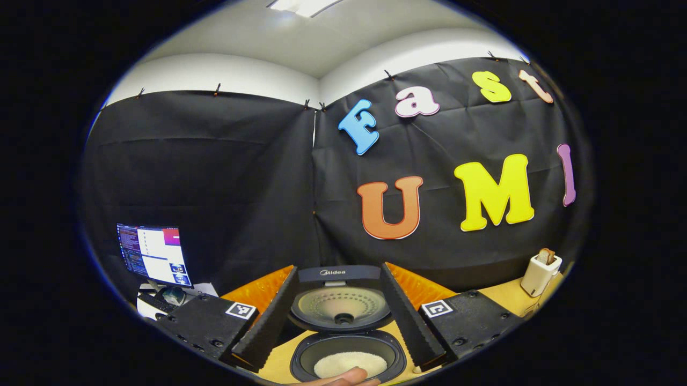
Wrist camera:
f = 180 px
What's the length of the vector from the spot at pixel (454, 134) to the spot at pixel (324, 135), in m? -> 0.731 meters.
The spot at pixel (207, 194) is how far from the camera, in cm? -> 62.0 centimeters.
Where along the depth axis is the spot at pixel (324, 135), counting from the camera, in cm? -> 98.7 centimeters.
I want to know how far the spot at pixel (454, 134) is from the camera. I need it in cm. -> 53.7 centimeters.
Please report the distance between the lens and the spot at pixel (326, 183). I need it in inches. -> 35.6 inches.
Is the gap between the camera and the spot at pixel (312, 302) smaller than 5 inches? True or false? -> False.
